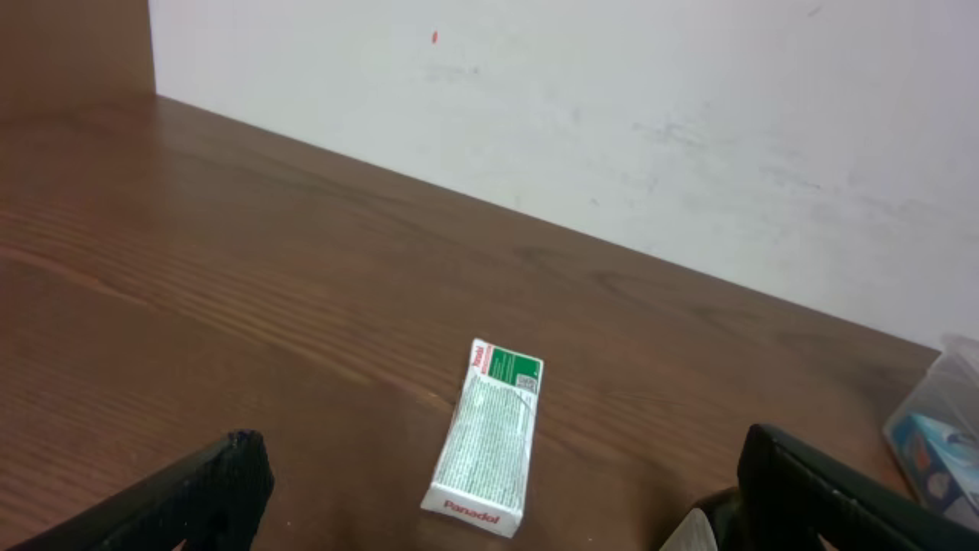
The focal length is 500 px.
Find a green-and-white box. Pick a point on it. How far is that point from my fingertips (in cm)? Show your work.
Where the fingertips would meet: pixel (489, 452), depth ~ 9.5 cm
Green-and-white box: pixel (478, 490), depth ~ 25.0 cm
Forward = object depth - fingertip depth = 25.0 - 9.5 = 15.5 cm
Right of the fingertips ~ -0.7 cm
Down from the fingertips ~ 7.4 cm
Distance = sqrt(forward**2 + right**2 + down**2) = sqrt(15.5**2 + (-0.7)**2 + 7.4**2) = 17.2 cm
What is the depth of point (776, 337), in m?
0.522
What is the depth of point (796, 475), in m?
0.077
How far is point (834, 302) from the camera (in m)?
0.591
